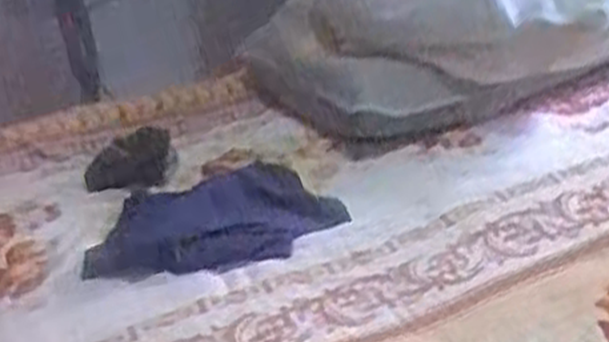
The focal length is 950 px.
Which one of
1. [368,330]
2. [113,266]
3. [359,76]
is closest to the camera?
[368,330]

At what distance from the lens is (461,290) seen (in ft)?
3.203

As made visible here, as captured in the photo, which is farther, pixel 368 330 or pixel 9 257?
pixel 9 257

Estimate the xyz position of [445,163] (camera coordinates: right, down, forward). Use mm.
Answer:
(189, -11, 1273)

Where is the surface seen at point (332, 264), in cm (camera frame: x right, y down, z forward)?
(3.1, 10.3, 104.6)

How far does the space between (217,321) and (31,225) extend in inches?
13.33

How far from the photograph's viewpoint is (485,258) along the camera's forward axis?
3.347 feet

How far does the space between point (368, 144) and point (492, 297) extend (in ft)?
1.292

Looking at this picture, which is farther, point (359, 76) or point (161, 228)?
point (359, 76)

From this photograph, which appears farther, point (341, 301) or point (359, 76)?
point (359, 76)

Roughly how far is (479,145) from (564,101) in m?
0.188

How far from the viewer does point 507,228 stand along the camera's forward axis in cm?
107.1

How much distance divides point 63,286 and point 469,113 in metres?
0.630

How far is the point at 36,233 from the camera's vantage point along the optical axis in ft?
3.772

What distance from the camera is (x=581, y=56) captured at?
1260mm

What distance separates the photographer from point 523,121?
4.396 feet

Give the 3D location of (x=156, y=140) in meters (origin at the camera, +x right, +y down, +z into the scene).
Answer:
(-0.212, -0.044, 1.372)

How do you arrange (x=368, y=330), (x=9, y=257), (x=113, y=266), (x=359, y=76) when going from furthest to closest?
(x=359, y=76)
(x=9, y=257)
(x=113, y=266)
(x=368, y=330)

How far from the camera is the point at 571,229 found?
1.058 meters

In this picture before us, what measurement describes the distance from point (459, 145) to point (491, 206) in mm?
209

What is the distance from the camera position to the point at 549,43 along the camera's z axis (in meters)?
1.268

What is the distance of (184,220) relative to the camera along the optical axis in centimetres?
109.1

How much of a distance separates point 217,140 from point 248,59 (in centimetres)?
14.1
